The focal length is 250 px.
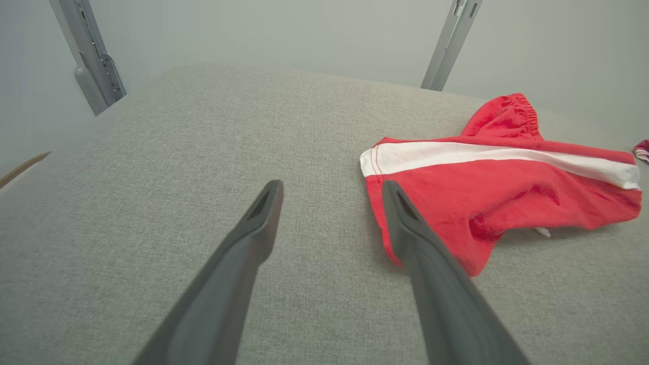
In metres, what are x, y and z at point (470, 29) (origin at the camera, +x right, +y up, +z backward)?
(0.407, 0.401, -0.668)

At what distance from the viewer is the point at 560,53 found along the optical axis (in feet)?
2.261

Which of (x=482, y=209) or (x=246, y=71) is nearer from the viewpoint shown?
(x=482, y=209)

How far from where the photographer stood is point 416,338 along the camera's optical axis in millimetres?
165

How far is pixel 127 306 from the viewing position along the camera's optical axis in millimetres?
155

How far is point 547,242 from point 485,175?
9.8 centimetres

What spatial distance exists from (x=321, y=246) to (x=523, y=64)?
884 millimetres

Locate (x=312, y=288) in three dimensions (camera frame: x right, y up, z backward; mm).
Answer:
(-8, -82, -176)

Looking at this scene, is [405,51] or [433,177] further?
[405,51]

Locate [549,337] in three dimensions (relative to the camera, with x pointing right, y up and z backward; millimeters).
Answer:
(169, -123, -173)

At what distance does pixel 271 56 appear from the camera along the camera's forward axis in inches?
28.57

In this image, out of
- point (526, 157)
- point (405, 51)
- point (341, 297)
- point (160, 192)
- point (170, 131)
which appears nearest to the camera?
point (341, 297)

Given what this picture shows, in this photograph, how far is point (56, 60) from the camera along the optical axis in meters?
0.539

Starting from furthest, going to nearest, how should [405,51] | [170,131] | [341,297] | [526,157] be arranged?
[405,51] → [170,131] → [526,157] → [341,297]

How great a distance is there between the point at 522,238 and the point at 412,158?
0.123 m

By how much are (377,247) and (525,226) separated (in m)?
0.116

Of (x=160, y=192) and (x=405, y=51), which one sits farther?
(x=405, y=51)

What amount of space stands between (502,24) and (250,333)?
89.3cm

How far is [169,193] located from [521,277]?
30.6 centimetres

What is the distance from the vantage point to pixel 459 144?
0.241m

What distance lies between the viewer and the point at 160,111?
30.4cm

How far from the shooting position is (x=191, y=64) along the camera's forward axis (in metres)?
0.441

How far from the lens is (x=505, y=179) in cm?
19.9
